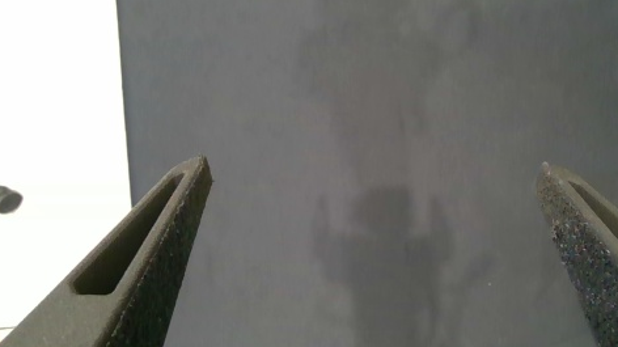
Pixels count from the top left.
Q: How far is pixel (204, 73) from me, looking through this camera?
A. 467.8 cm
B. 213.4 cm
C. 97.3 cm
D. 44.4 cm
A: D. 44.4 cm
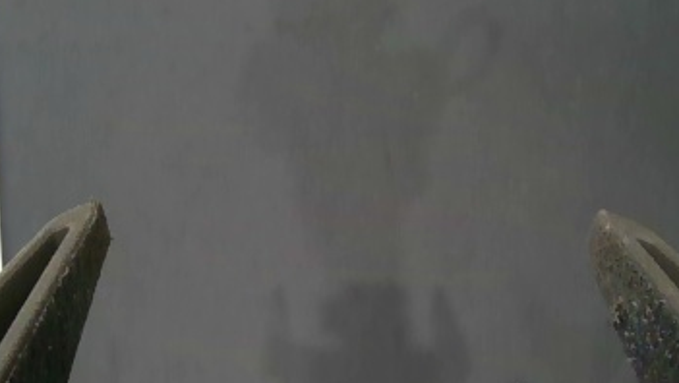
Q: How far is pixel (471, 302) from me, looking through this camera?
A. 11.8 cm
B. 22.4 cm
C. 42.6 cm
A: C. 42.6 cm
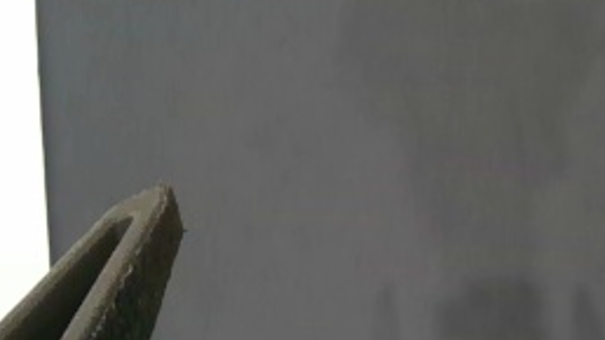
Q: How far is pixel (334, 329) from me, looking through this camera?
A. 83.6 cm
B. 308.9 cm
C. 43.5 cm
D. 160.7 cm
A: C. 43.5 cm
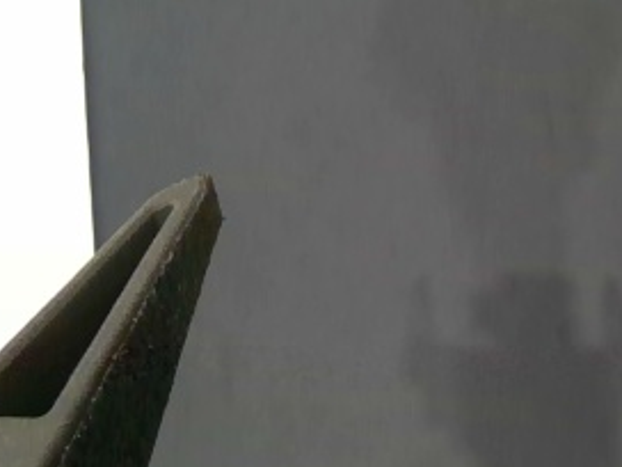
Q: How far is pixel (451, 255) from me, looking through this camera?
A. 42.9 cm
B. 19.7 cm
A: A. 42.9 cm
